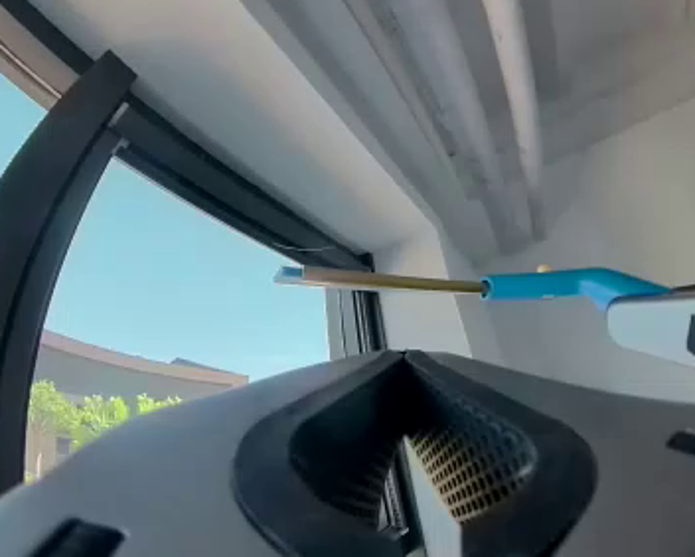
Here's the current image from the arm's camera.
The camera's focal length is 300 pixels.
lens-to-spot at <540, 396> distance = 7.1 cm
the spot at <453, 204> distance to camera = 121.2 cm
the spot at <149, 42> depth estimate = 37.5 cm
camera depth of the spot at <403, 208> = 83.6 cm
